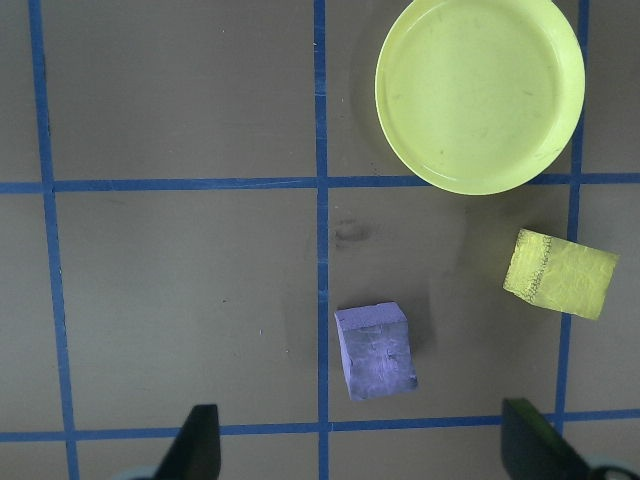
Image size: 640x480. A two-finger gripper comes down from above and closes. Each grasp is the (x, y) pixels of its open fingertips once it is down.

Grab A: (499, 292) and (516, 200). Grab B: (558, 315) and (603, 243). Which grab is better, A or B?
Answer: B

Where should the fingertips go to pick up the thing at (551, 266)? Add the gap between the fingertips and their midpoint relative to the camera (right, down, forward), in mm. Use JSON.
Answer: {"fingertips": [[538, 313], [569, 228]], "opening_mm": 80, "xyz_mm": [204, 28, 410]}

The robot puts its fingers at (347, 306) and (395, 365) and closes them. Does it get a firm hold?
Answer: No

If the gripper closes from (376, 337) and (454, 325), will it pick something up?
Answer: No

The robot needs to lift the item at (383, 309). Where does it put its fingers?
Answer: [[333, 354], [416, 340]]

